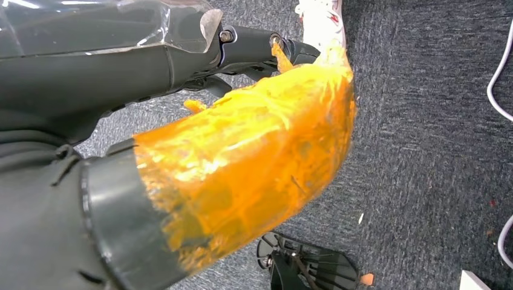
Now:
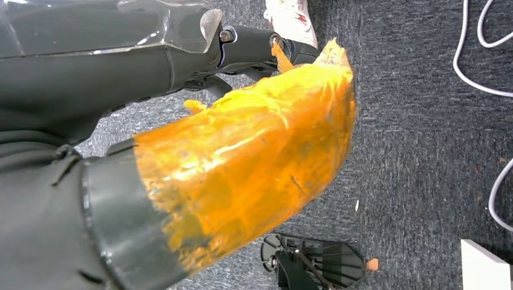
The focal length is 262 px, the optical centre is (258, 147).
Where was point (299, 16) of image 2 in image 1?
[331, 16]
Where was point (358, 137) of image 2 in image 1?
[373, 150]
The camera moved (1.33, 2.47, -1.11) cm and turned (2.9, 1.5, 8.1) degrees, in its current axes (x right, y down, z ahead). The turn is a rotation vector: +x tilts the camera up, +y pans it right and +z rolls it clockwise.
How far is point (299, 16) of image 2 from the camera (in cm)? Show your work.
Same point in image 1: (331, 16)
Lens distortion: small
Corrected for the turn = (331, 16) rotated by (-2.9, -1.5, -8.1) degrees = (304, 25)
Disparity in y = 25 − 16 = 9 px, too small to triangulate
Estimated depth ≈ 63.1 cm
